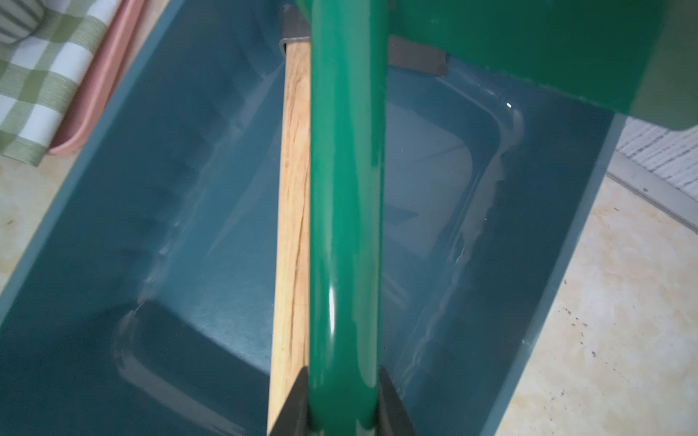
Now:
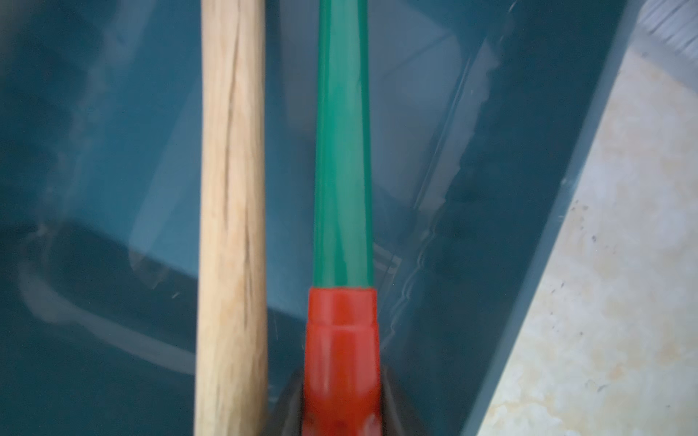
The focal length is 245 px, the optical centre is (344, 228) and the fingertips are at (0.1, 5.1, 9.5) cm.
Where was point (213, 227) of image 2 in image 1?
[282, 358]
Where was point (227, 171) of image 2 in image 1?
[292, 317]
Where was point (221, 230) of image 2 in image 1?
[287, 360]
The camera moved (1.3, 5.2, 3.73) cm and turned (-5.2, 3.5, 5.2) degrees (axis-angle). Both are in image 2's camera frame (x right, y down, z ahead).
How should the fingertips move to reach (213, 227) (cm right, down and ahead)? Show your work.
In image 1: (282, 358)
Lens distortion: small, but non-square pixels can throw off triangulation
Depth by eye ≈ 8.2 cm
Right of the camera = (x - centre x) × depth / focal length = (213 - 344) × 8.2 / 245 = -4.4 cm
Down from the camera = (y - centre y) × depth / focal length = (227 - 228) × 8.2 / 245 = 0.0 cm
Offset = (right, down, depth) - fingertips = (-4.4, 0.0, 8.2) - (0.1, 5.1, 9.5) = (-4.5, -5.1, -1.3) cm
Between the fingers? no
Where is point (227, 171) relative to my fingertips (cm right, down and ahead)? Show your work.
In image 1: (292, 317)
Lens distortion: small, but non-square pixels can throw off triangulation
Depth by eye ≈ 8.4 cm
Right of the camera ≈ -4.1 cm
Down from the camera ≈ -1.8 cm
Offset = (right, down, depth) - fingertips = (-4.1, -1.8, 8.4) - (0.1, 5.1, 9.5) = (-4.2, -6.9, -1.1) cm
Between the fingers? no
